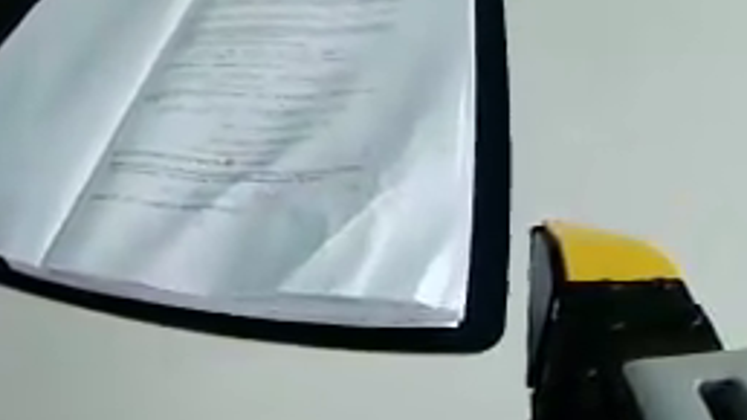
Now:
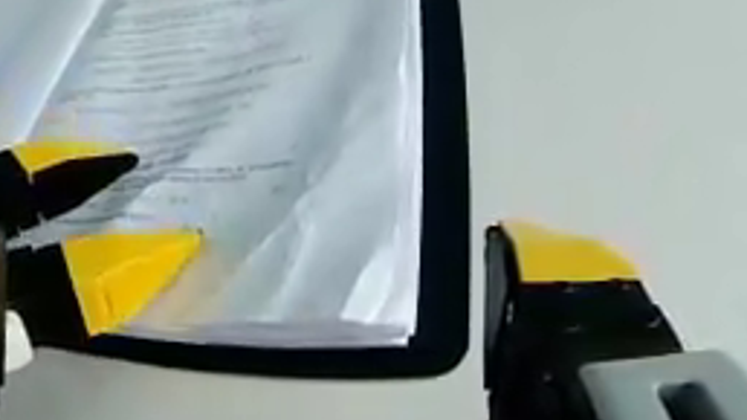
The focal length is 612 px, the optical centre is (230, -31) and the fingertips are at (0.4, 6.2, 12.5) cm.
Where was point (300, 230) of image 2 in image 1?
[375, 225]
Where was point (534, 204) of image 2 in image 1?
[579, 211]
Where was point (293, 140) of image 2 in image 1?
[365, 149]
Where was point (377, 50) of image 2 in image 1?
[440, 84]
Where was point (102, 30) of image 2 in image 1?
[185, 39]
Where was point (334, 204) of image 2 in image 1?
[405, 205]
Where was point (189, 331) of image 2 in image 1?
[273, 307]
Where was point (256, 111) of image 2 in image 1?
[334, 128]
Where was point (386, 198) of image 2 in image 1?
[449, 202]
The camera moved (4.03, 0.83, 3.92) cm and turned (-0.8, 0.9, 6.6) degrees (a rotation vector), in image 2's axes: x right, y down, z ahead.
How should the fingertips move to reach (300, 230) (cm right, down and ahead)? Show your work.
In image 1: (375, 225)
Lens distortion: too large to triangulate
Depth by eye ≈ 17.0 cm
Right of the camera ≈ 2.1 cm
Down from the camera ≈ 7.8 cm
Offset = (right, down, depth) - fingertips = (2.1, 7.8, 17.0) - (0.4, 6.2, 12.5) = (1.7, 1.6, 4.5) cm
Between the fingers? no
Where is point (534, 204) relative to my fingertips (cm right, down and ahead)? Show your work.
In image 1: (579, 211)
Lens distortion: too large to triangulate
Depth by eye ≈ 15.7 cm
Right of the camera ≈ 9.1 cm
Down from the camera ≈ 7.0 cm
Offset = (right, down, depth) - fingertips = (9.1, 7.0, 15.7) - (0.4, 6.2, 12.5) = (8.7, 0.8, 3.2) cm
Between the fingers? no
